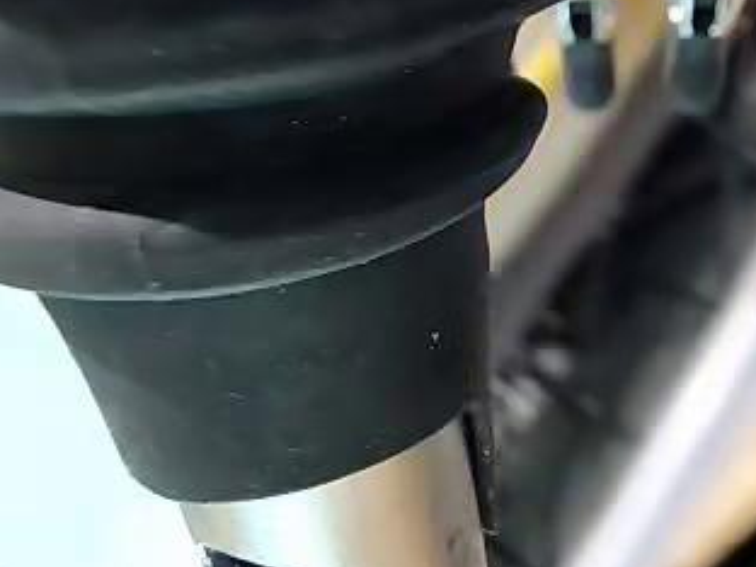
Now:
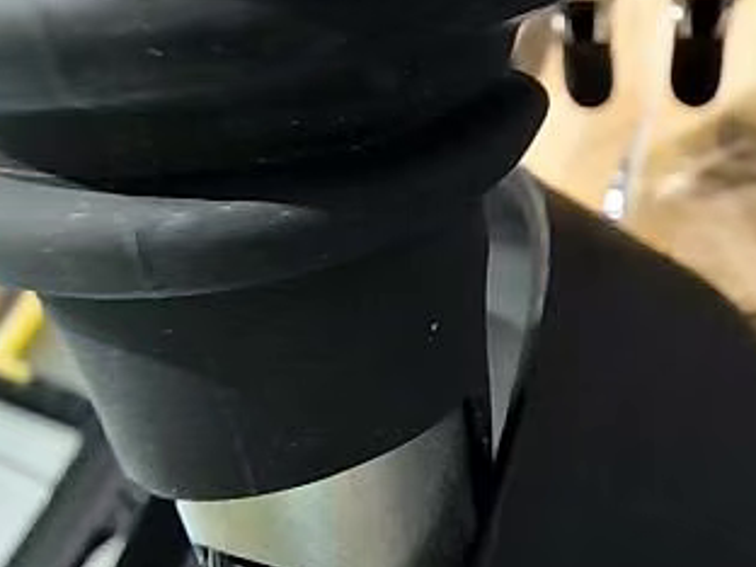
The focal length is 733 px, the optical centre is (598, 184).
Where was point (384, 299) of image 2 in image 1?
on the gripper
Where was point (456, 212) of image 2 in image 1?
on the gripper
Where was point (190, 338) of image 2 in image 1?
on the gripper
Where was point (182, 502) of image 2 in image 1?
on the gripper
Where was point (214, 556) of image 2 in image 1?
on the gripper
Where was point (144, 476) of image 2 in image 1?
on the gripper
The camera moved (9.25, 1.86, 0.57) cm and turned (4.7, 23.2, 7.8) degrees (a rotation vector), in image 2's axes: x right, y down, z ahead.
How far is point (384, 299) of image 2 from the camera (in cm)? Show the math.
Same point in image 1: it moves with the camera, so can't triangulate
Depth by eye ≈ 6.3 cm
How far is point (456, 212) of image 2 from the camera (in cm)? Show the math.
Same point in image 1: it moves with the camera, so can't triangulate
Depth by eye ≈ 6.3 cm
